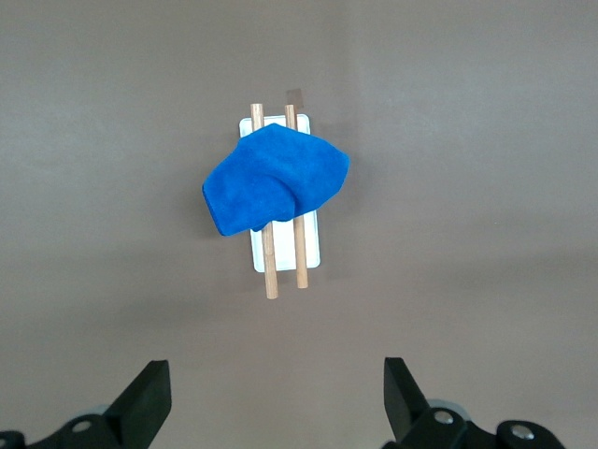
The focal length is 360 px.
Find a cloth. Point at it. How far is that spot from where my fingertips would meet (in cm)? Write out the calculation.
Where the fingertips would meet: at (279, 365), depth ≈ 16.4 cm
Cloth: at (281, 172), depth ≈ 39.4 cm
Ahead = object depth - fingertip depth = 39.4 - 16.4 = 23.0 cm
Right of the fingertips ≈ -1.2 cm
Down from the fingertips ≈ -12.3 cm
Total distance = √(ahead² + right² + down²) = √(23.0² + (-1.2)² + (-12.3)²) = 26.1 cm
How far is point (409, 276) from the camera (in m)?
0.605
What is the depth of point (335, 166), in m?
0.451
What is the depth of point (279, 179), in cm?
39.9
